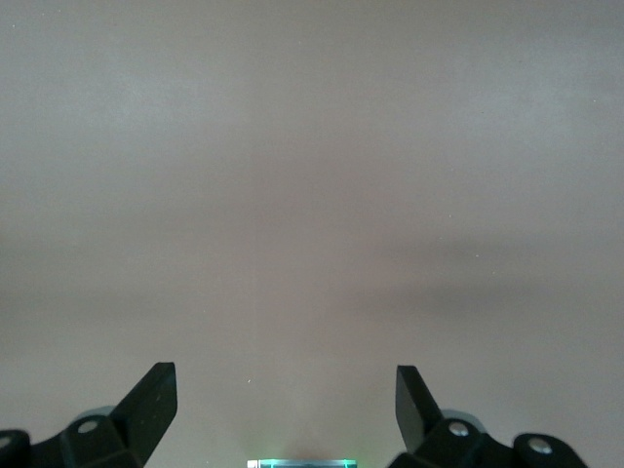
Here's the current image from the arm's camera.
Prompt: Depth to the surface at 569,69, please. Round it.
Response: 54 centimetres

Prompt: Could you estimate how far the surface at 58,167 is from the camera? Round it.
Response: 56 centimetres

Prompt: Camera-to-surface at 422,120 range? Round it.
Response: 55 centimetres

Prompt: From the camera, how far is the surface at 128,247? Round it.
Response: 58 centimetres

